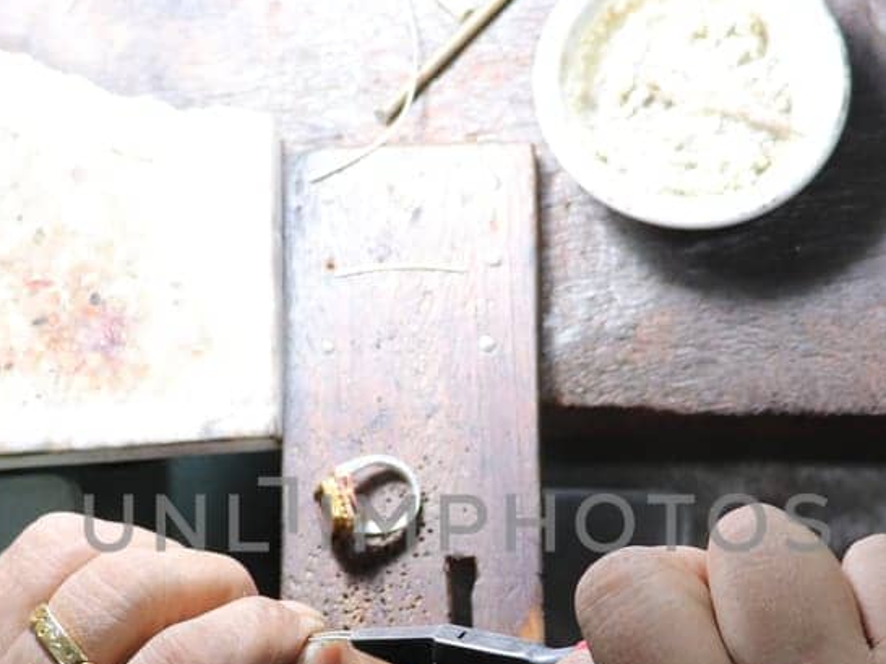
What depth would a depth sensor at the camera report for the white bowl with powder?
It's 61.6 cm away.
